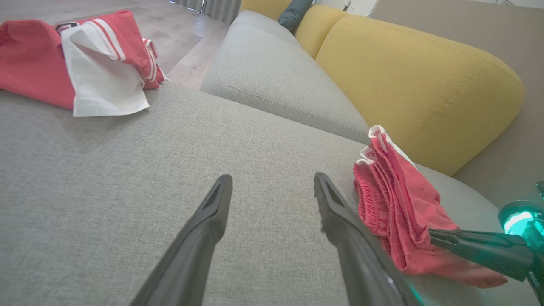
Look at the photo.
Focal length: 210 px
how far past the spot at 364,211 is the spot at 270,22, depth-wise
a) 734mm
b) 1118mm
c) 1704mm
d) 2595mm
Answer: c)
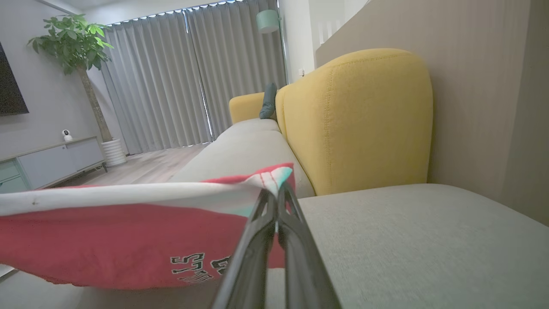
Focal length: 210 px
how far past the spot at 327,224 is the spot at 148,80, depth-wise
a) 4996mm
b) 3106mm
Answer: b)
